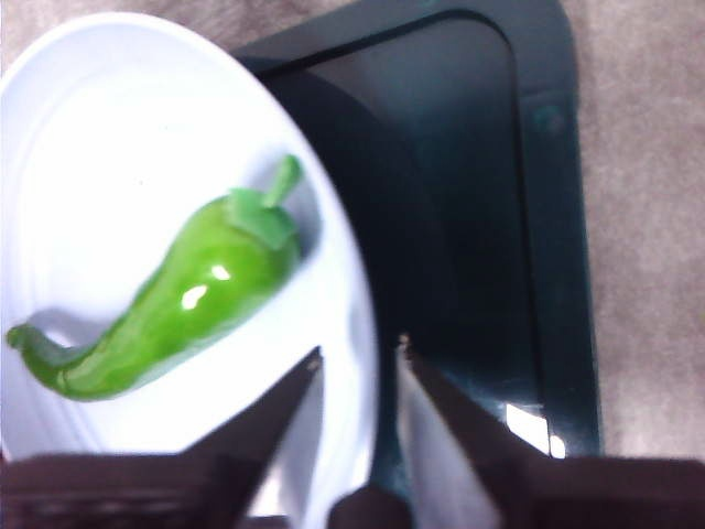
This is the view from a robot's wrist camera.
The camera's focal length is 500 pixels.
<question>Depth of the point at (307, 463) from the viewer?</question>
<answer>~10.7 cm</answer>
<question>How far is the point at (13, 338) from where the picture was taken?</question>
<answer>~20.5 cm</answer>
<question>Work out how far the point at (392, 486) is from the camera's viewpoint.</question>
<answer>~15.0 cm</answer>
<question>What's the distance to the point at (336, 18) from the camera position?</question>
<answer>~13.6 cm</answer>
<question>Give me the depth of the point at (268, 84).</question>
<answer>~15.3 cm</answer>
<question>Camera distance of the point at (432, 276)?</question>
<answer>~13.5 cm</answer>
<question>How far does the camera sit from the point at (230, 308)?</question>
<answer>~13.4 cm</answer>
